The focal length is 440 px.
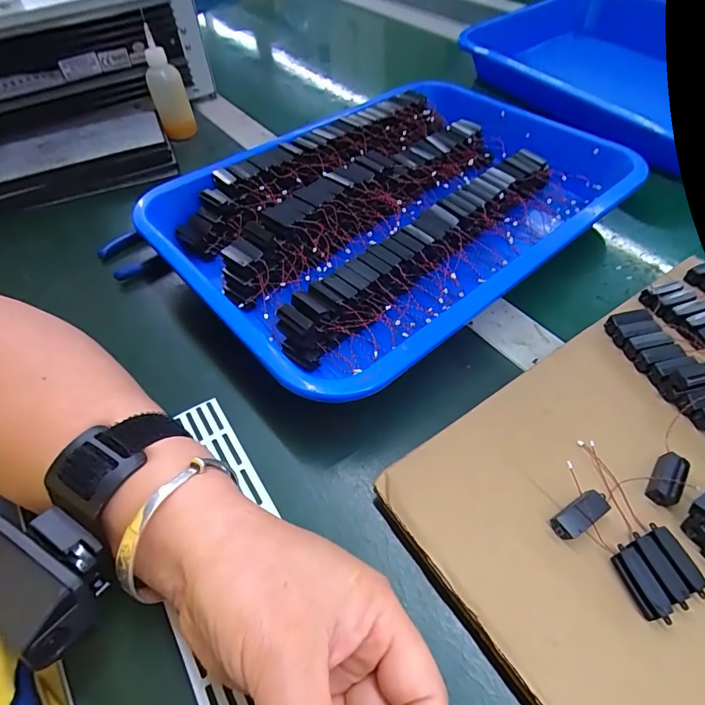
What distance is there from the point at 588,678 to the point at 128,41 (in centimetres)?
67.5

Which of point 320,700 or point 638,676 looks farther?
point 638,676

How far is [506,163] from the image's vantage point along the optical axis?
14.97 inches

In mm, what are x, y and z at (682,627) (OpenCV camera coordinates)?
(140, 117, 187)

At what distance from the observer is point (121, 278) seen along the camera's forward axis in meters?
0.368

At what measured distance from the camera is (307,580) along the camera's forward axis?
15.9 cm

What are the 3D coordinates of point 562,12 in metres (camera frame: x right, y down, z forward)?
(0.286, -0.463, 0.599)

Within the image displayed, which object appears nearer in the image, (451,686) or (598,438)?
(451,686)

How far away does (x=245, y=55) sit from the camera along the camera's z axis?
2348 millimetres

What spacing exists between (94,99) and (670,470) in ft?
2.166

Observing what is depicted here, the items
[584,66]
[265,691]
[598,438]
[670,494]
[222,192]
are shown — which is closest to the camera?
[265,691]

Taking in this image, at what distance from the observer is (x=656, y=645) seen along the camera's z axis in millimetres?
185

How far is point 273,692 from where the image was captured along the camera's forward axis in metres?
0.137

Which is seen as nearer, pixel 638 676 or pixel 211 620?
pixel 211 620

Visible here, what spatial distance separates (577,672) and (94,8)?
665mm

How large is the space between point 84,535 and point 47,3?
1.756 ft

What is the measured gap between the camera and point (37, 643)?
163 millimetres

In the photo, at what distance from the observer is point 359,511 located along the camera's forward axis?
241mm

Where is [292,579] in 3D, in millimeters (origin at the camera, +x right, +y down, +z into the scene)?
(-21, 81, 157)

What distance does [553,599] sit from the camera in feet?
0.645

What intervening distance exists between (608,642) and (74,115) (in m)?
0.664

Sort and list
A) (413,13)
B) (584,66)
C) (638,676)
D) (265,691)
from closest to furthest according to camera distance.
(265,691) < (638,676) < (584,66) < (413,13)

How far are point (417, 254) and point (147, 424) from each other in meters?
0.209
